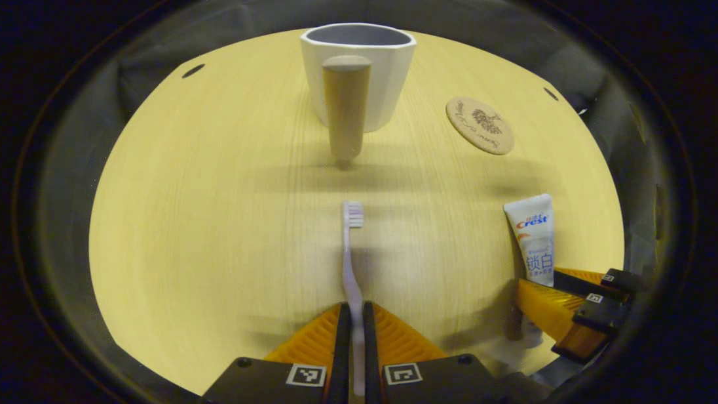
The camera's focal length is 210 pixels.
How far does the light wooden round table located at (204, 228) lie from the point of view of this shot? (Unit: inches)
It's roughly 5.3 in from the lens.
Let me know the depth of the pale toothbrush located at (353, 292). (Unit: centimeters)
12.4 cm, roughly.
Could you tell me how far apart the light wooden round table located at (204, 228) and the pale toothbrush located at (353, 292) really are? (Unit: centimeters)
I'd say 12.9 cm.
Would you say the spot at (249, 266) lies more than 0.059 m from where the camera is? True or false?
true
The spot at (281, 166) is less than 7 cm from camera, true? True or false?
false
